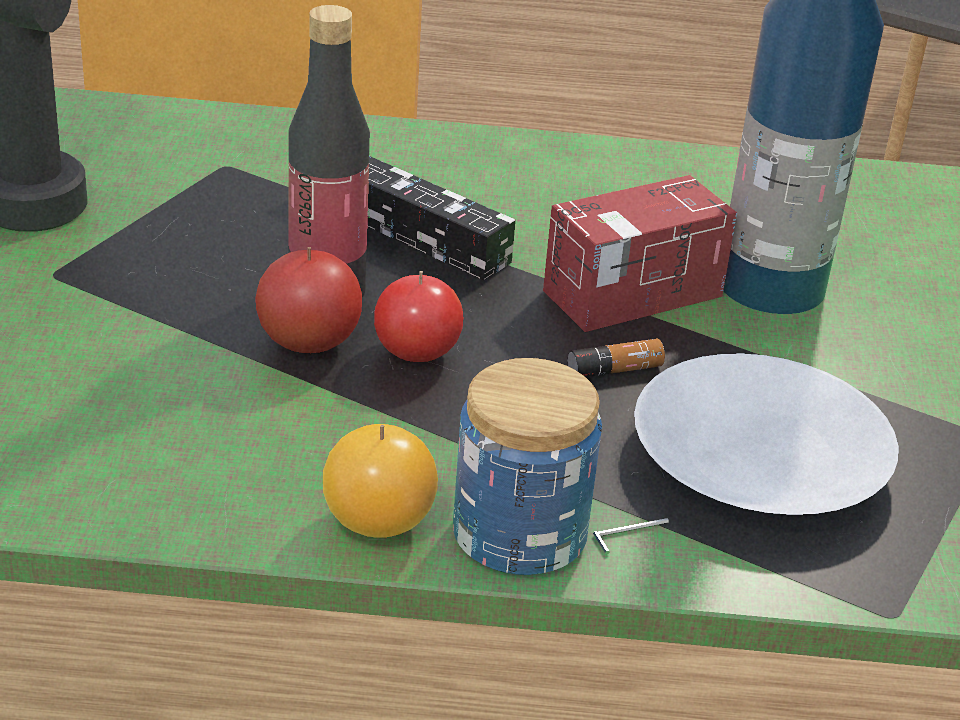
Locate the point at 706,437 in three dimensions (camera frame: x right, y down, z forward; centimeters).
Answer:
(16.0, 5.5, 116.6)

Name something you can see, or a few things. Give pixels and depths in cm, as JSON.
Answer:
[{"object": "plate", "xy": [766, 434], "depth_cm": 117.3}, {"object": "bottle", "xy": [330, 150], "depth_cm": 119.7}]

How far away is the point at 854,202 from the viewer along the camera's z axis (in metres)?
1.47

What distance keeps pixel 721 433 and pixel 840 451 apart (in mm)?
84

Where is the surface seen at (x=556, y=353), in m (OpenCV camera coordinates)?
(0.058, -0.005, 1.247)

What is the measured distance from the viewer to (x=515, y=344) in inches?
49.34

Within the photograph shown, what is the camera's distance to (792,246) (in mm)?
1277

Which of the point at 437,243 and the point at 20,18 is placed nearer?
the point at 20,18

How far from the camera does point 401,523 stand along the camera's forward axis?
1035mm

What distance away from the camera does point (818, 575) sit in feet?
3.48

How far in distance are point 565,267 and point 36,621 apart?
1.01 m

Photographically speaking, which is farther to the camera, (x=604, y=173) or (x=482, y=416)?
(x=604, y=173)

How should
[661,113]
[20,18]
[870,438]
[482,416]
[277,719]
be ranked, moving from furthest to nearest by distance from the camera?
[661,113]
[277,719]
[20,18]
[870,438]
[482,416]

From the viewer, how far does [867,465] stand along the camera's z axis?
113.4cm

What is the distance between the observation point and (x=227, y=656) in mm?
1966

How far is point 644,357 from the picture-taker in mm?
1223

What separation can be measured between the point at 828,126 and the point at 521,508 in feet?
1.35

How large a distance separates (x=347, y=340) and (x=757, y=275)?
327 mm
